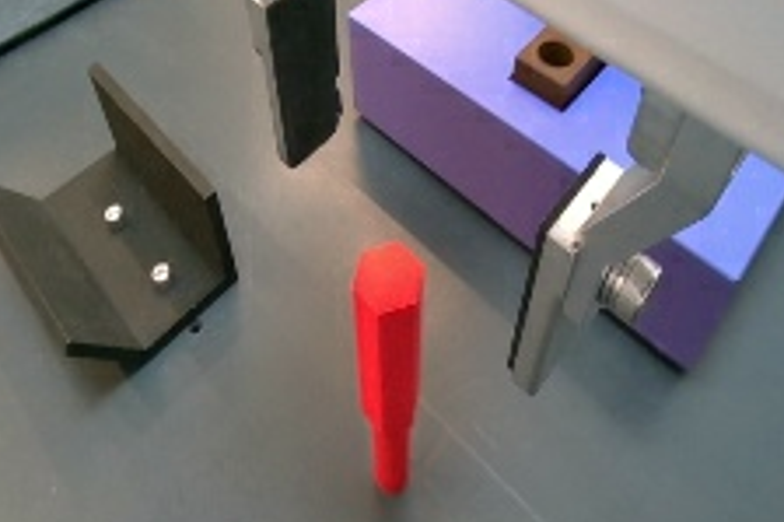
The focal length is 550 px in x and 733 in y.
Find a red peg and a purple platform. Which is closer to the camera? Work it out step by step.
Red peg: at (386, 289), depth ≈ 16.2 cm
Purple platform: at (435, 54), depth ≈ 29.5 cm
Depths: 16.2 < 29.5
Answer: red peg
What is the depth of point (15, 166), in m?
0.34
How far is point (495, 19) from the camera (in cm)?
30.8
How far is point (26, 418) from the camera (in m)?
0.26
